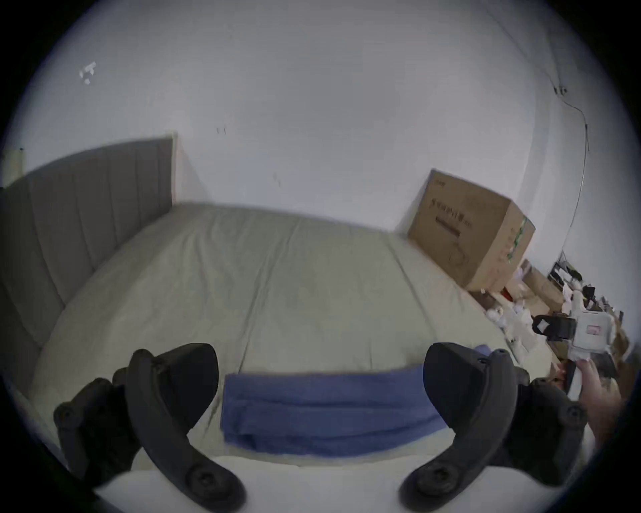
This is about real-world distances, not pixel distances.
(1) Measure how far the point at <300, 166> and the point at <346, 322> are from each other. Tell me briefly.
Solution: Somewhere around 80.6 centimetres.
(2) Where along the depth axis is the point at <214, 153>, counting from the camera? Answer in a sentence.
Solution: The depth is 78.4 centimetres.
(3) What is the depth value of the point at <300, 166>? Tell me briefly.
Solution: Close to 91.3 centimetres.
(4) Depth estimate for the point at <291, 400>, please. Tell me briefly.
Solution: 25.5 centimetres from the camera.
